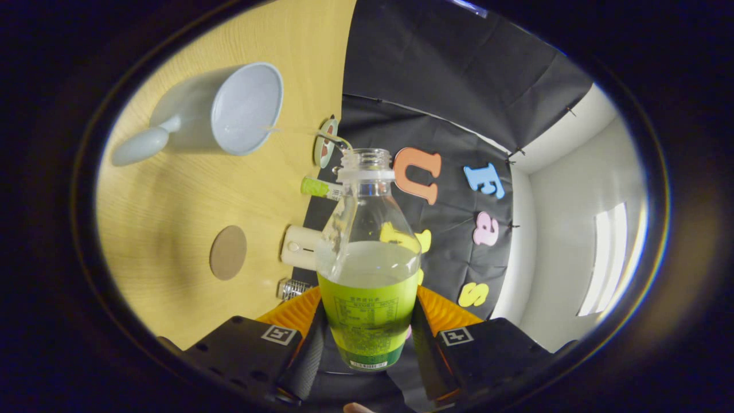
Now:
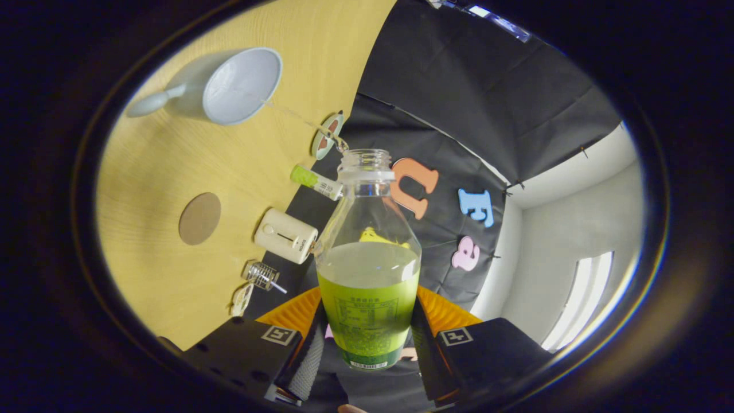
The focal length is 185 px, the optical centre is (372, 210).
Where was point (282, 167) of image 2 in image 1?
[291, 182]
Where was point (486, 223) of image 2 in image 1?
[498, 195]
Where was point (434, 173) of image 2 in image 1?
[436, 156]
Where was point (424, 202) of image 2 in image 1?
[433, 186]
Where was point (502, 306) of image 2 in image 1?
[532, 277]
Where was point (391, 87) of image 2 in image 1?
[371, 82]
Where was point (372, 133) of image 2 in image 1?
[368, 129]
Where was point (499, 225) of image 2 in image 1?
[510, 195]
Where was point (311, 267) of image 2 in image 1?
hidden
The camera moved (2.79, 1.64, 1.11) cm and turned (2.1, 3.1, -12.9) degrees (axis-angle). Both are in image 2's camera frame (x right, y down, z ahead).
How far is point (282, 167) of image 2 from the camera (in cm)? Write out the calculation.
In image 1: (291, 182)
Lens distortion: too large to triangulate
Estimated depth ≈ 54.4 cm
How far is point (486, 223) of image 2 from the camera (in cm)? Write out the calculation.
In image 1: (498, 195)
Lens distortion: too large to triangulate
Estimated depth ≈ 114.6 cm
